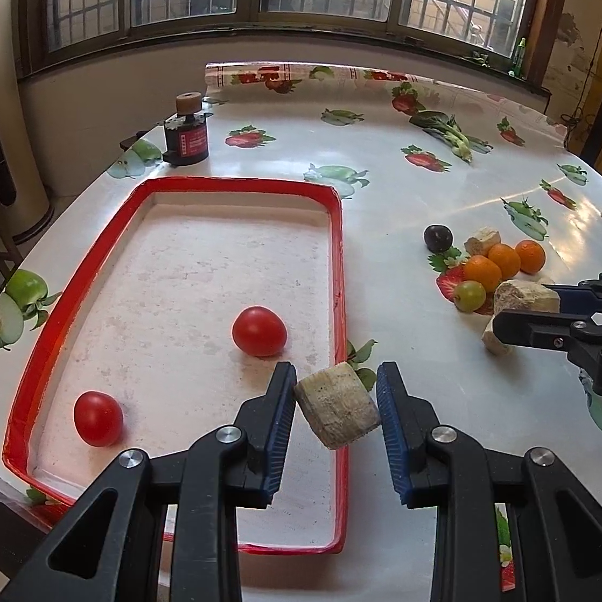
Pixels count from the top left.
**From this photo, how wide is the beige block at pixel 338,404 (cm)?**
2.3

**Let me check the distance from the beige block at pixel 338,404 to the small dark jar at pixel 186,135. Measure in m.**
0.389

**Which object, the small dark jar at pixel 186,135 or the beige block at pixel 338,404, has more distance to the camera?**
small dark jar

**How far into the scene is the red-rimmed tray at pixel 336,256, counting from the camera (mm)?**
261

